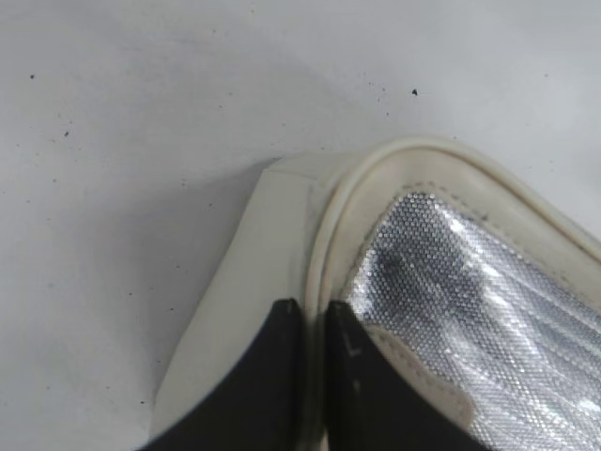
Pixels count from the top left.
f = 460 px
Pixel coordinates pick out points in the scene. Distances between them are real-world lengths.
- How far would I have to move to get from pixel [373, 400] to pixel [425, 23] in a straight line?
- 9.9 in
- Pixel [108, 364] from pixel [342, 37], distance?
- 8.7 in
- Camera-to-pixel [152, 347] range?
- 9.9 in
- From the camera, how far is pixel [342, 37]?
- 10.4 in
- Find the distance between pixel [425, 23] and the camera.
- 10.8 in
